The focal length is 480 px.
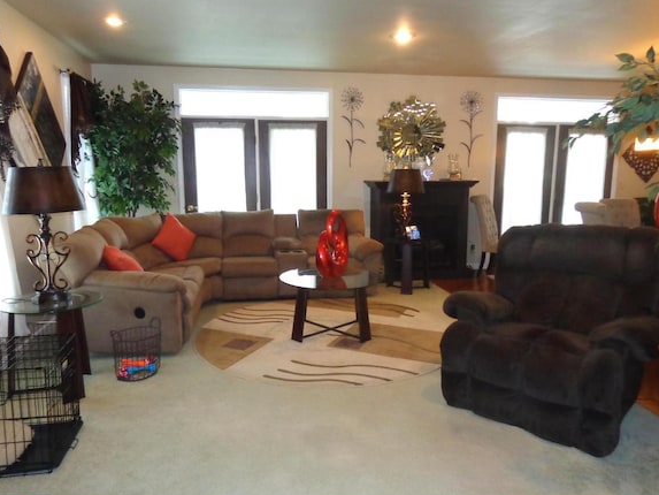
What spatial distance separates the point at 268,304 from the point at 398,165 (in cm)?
267

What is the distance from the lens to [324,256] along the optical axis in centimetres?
378

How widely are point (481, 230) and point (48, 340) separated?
4.98 meters

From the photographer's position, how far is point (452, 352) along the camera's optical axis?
274cm

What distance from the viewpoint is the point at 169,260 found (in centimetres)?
513

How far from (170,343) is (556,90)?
6094mm

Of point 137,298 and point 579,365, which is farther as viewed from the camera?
point 137,298

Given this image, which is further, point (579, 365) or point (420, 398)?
point (420, 398)

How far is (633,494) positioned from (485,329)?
3.39 feet

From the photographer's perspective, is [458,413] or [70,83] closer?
[458,413]

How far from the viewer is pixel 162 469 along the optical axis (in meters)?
2.22

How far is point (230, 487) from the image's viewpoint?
2.08 m

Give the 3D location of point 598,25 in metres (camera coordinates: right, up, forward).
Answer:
(2.31, 1.90, 4.12)

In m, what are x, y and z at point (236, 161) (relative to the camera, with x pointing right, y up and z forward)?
(-1.22, 1.12, 6.27)

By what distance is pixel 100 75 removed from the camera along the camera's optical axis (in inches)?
228

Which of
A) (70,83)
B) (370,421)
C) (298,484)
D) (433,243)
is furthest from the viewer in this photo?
(433,243)

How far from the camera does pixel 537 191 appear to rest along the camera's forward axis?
6982 millimetres

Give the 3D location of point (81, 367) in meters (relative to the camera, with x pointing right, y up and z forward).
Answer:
(-1.55, -0.75, 2.99)

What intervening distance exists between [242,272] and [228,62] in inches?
98.7

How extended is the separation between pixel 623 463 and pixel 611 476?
0.50 ft

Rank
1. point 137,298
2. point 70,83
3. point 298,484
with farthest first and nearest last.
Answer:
point 70,83, point 137,298, point 298,484

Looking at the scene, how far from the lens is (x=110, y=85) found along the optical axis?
5.84 meters

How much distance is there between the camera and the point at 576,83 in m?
6.72
